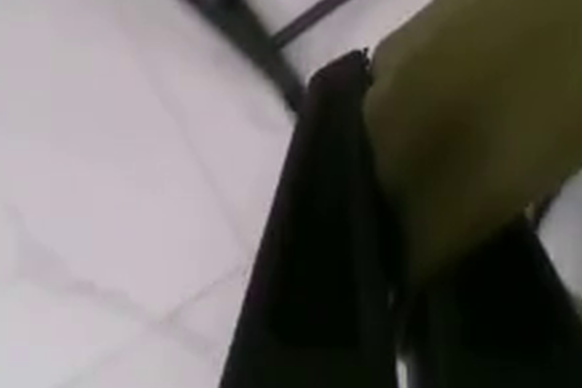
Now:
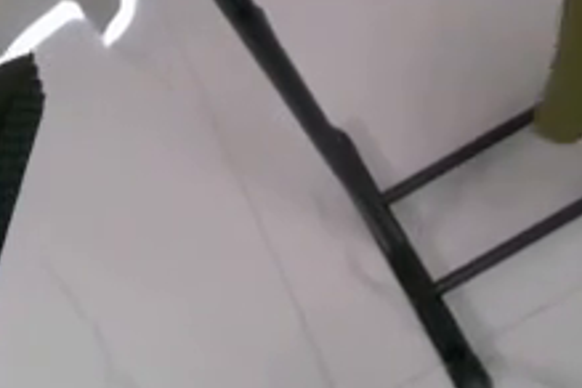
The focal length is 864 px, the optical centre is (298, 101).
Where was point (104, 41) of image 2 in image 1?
out of view
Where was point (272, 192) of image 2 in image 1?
[167, 50]
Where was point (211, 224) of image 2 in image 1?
[109, 90]
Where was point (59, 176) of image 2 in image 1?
out of view
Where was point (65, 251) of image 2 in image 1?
out of view
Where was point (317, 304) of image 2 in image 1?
[220, 156]
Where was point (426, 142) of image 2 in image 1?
out of view
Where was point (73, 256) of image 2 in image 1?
out of view
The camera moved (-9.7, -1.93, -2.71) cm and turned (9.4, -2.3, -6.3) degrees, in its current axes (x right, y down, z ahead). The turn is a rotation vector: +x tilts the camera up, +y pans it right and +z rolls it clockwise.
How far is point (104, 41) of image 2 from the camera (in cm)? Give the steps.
In image 1: out of view, so can't triangulate
Estimated depth ≈ 144.8 cm
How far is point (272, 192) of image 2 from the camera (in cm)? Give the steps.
In image 1: (167, 50)
Lens distortion: small
Without the rotation = (167, 50) rotated by (-9.4, 2.3, 6.3) degrees = (201, 180)
Disparity in x = 201 − 272 = -71 px
Pixels from centre = 201 − 298 = -97 px
Depth = (focal length × move right − pixels from centre × move ahead) ÷ disparity = (864 × (-9.7) − (-97) × (-2.71)) ÷ (-71) = (-8380.8 − 262.87) ÷ (-71) = -8643.67 ÷ (-71) = 121.7 cm
